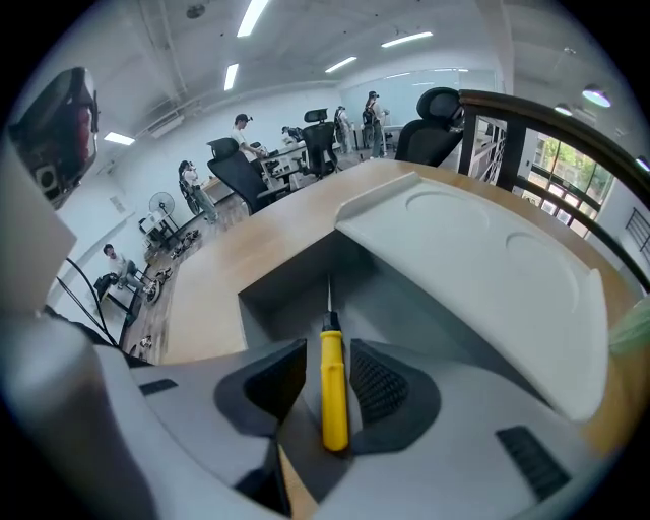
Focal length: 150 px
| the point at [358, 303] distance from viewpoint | 152 mm |
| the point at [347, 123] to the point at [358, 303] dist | 5802 mm |
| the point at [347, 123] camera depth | 3794 mm |
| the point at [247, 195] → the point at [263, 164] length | 2206 mm |
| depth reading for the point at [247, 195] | 1072 mm |
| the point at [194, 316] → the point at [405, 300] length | 316 mm |
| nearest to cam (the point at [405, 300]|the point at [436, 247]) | the point at [436, 247] |
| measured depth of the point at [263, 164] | 2607 mm |
